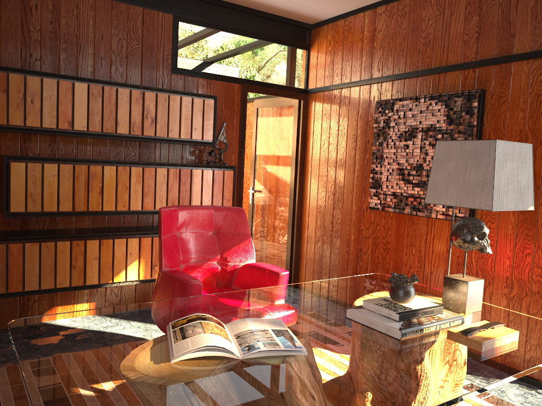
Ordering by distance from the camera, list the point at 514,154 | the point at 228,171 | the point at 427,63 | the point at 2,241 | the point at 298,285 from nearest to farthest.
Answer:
the point at 514,154 → the point at 298,285 → the point at 2,241 → the point at 427,63 → the point at 228,171

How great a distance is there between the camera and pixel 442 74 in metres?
3.30

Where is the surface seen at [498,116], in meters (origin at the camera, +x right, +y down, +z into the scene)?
(1.44, -0.55, 2.96)

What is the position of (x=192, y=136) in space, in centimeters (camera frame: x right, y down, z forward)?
(-59, -51, 357)

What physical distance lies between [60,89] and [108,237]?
3.41 ft

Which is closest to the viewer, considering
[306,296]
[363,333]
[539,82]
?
[363,333]

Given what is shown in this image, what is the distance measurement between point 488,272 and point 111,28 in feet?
10.3

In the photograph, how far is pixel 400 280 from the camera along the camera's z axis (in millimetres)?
1857

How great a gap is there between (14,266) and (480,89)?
3180mm

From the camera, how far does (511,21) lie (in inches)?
114

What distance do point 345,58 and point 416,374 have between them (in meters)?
3.25

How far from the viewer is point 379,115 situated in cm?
369

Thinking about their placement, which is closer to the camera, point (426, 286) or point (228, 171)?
point (426, 286)

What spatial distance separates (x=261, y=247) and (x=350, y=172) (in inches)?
56.5

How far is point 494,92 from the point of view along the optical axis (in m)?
2.98

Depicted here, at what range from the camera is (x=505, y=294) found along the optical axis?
293cm

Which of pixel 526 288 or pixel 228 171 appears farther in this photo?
pixel 228 171

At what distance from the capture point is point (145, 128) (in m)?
3.36

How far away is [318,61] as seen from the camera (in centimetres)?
441

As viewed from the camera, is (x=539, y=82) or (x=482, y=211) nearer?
(x=539, y=82)

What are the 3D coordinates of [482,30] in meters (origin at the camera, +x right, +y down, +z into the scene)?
(1.37, -1.12, 3.05)

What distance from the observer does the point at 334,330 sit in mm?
1720

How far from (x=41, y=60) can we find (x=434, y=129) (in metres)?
2.77
